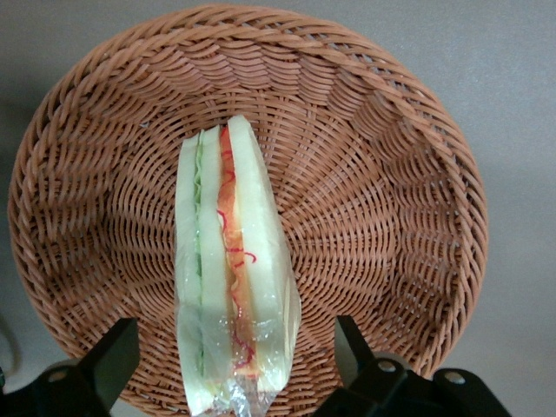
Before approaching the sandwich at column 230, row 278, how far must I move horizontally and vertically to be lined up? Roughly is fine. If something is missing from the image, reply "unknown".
Left 0 inches, then up 1 inch
